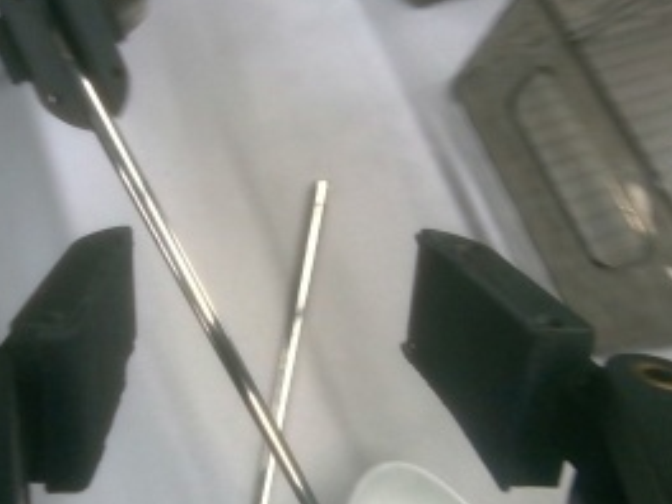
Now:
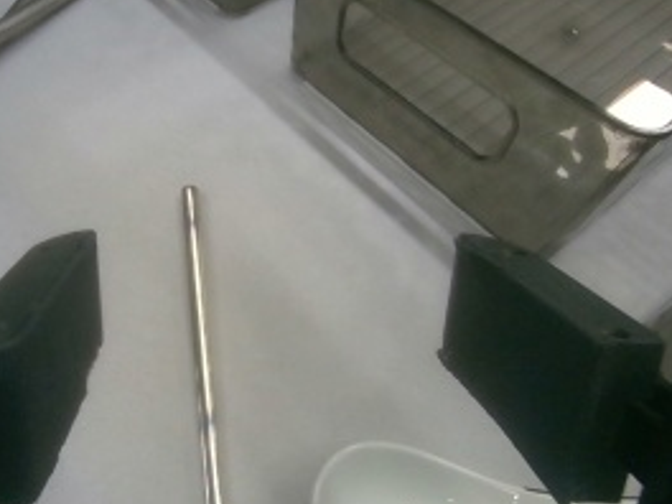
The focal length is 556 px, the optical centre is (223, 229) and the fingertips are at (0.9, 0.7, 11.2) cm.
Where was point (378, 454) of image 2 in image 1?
[407, 475]
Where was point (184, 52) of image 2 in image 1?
[354, 30]
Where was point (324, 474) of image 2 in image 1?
[361, 486]
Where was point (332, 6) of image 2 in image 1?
[520, 64]
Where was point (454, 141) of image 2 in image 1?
[580, 239]
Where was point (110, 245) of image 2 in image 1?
[235, 212]
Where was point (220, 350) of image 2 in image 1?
[308, 337]
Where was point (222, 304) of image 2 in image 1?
[319, 298]
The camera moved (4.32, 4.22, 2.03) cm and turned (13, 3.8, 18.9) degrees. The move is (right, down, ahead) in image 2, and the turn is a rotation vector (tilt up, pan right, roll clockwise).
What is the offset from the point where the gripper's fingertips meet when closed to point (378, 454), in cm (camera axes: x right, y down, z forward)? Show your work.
Same point in image 1: (407, 475)
Lens distortion: small
Corrected for the turn = (407, 475) rotated by (-13, -3.8, -18.9) degrees = (485, 555)
Parallax in x = 485 - 378 = 107 px
Pixels from centre = 485 - 223 = 262 px
Depth = (focal length * move right - pixels from centre * move ahead) / parallax = (556 * 4.32 - 262 * 2.03) / 107 = (2401.92 - 531.86) / 107 = 1870.06 / 107 = 17.5 cm
Right of the camera = (x - centre x) * depth / focal length = (378 - 223) * 17.5 / 556 = 4.9 cm
Down from the camera = (y - centre y) * depth / focal length = (454 - 229) * 17.5 / 556 = 7.1 cm
From the fingertips = (right, down, depth) - fingertips = (4.9, 7.1, 17.5) - (0.9, 0.7, 11.2) = (4.0, 6.4, 6.3) cm
Is that point where the fingertips would close? no
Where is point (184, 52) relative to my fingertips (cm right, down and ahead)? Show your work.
Same point in image 1: (354, 30)
Lens distortion: small
Corrected for the turn = (354, 30) rotated by (-13, -3.8, -18.9) degrees = (263, 140)
Parallax in y = 140 - 52 = 88 px
Pixels from centre = 140 - 229 = -89 px
Depth = (focal length * move down - pixels from centre * move ahead) / parallax = (556 * 4.22 - (-89) * 2.03) / 88 = (2346.32 - (-180.67)) / 88 = 2526.99 / 88 = 28.7 cm
Right of the camera = (x - centre x) * depth / focal length = (184 - 223) * 28.7 / 556 = -2.0 cm
Down from the camera = (y - centre y) * depth / focal length = (52 - 229) * 28.7 / 556 = -9.1 cm
From the fingertips = (right, down, depth) - fingertips = (-2.0, -9.1, 28.7) - (0.9, 0.7, 11.2) = (-2.9, -9.8, 17.5) cm
Is that point where the fingertips would close? no
